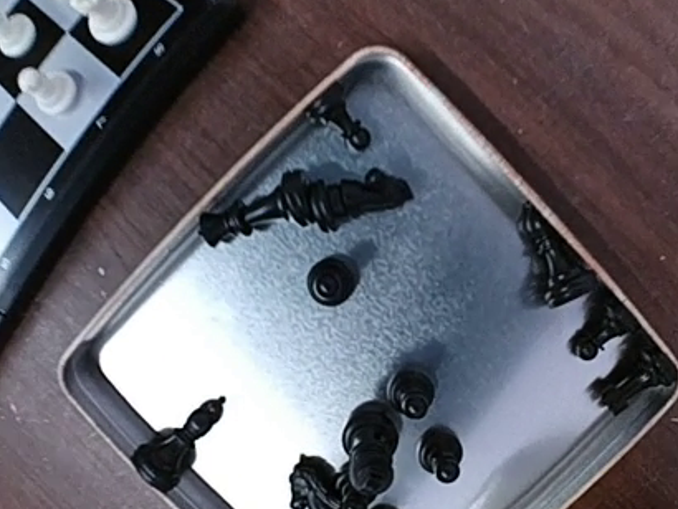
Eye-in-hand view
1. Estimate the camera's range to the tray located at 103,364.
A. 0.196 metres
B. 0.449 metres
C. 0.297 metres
A. 0.196 metres
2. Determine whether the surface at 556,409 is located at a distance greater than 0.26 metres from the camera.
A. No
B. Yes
A. No
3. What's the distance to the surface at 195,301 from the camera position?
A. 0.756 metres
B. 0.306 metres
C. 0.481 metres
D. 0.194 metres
D. 0.194 metres
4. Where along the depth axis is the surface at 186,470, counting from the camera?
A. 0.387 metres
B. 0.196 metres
B. 0.196 metres
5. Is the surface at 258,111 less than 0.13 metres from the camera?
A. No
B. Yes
A. No
